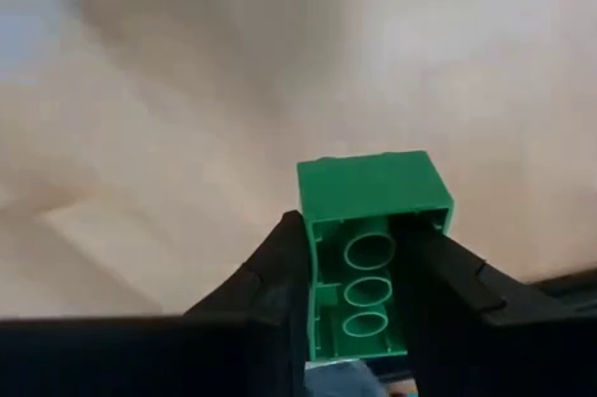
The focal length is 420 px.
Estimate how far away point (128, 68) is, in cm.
15.8
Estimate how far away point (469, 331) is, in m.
0.062
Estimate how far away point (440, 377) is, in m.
0.073
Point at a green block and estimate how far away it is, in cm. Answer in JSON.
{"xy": [358, 190], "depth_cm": 9.5}
